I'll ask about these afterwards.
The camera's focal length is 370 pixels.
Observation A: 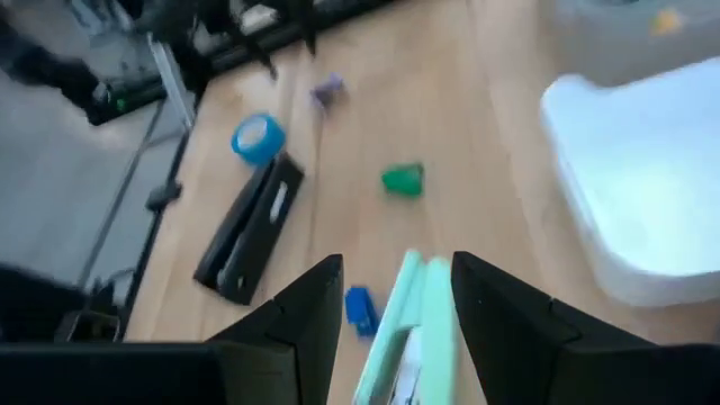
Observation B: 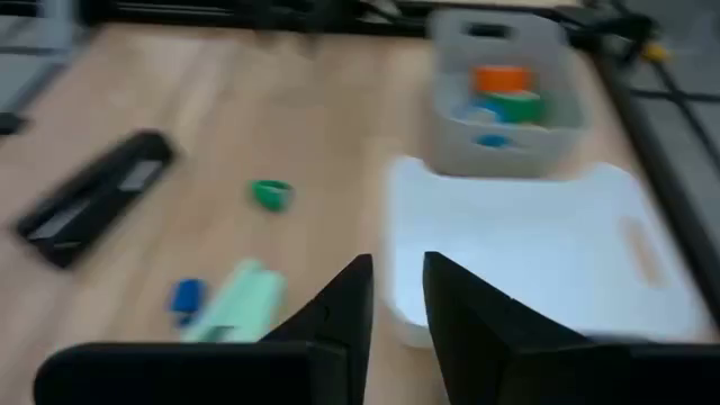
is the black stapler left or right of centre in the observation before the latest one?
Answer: left
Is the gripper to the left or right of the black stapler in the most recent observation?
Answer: right
